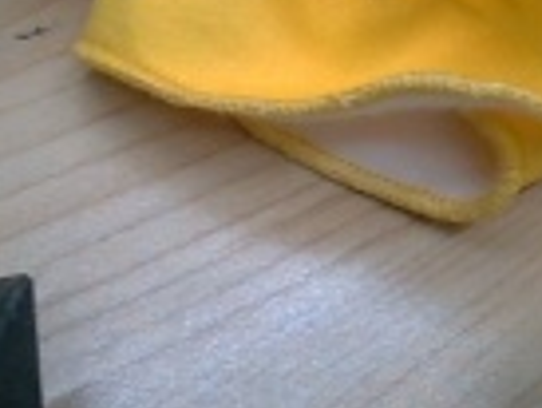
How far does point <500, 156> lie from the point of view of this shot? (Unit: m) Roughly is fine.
0.12 metres
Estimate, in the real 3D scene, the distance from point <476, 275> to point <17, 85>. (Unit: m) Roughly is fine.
0.07 metres
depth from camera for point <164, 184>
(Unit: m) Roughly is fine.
0.12 metres
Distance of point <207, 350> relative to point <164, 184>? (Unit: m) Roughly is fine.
0.03 metres
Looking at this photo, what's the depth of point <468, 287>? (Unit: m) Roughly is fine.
0.12 metres
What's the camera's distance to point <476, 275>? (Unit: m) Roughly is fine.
0.12 metres
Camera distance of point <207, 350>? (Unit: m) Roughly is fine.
0.11 metres
